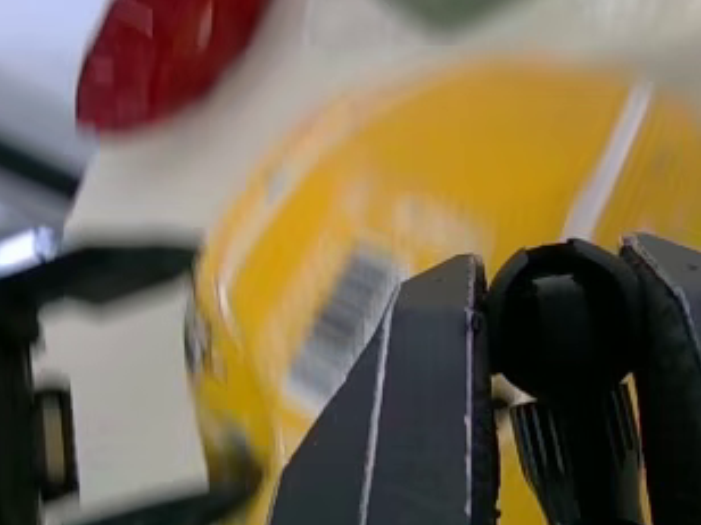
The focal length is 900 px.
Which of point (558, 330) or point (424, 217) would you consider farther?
point (424, 217)

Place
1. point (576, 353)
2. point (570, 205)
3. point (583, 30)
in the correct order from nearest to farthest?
point (576, 353)
point (570, 205)
point (583, 30)

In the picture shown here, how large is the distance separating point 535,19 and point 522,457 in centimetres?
38.7

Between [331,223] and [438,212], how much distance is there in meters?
0.024

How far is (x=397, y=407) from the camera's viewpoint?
0.228ft

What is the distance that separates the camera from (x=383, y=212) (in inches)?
7.71

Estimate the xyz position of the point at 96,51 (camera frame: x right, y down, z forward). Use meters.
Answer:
(-0.224, -0.189, 0.819)

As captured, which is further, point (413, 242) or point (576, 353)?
point (413, 242)

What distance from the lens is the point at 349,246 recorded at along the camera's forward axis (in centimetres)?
19.5

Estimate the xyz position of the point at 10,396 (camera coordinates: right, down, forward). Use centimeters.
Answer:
(-9.4, 3.7, 26.3)

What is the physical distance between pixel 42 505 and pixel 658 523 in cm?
21.6

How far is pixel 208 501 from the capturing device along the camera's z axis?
227mm

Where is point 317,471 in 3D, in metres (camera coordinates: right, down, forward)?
(-0.002, 0.015, 0.066)

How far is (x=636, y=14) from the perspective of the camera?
382 millimetres

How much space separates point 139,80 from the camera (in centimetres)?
80.3

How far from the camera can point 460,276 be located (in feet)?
0.309

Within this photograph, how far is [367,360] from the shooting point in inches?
3.03

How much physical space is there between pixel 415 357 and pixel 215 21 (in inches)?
25.22

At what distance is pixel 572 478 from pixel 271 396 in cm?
11.1

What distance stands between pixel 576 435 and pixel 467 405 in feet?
0.090

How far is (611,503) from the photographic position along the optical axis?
0.286 feet

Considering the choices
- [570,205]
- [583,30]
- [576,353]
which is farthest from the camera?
[583,30]
